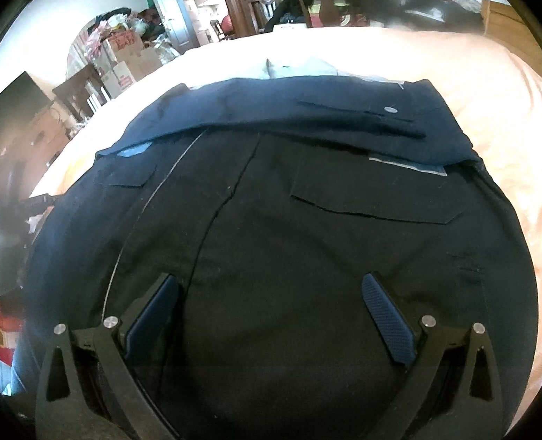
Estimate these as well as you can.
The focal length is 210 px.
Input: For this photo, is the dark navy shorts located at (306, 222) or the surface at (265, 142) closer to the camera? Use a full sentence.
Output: Depth-wise, of the dark navy shorts located at (306, 222) and the surface at (265, 142), the nearer is the dark navy shorts located at (306, 222).
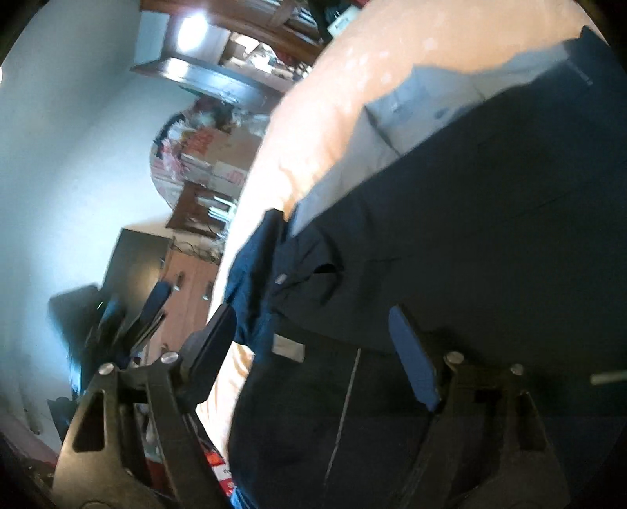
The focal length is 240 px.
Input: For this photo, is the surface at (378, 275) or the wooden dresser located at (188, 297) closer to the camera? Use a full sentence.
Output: Depth-wise, of the surface at (378, 275) and the wooden dresser located at (188, 297), the nearer is the surface at (378, 275).
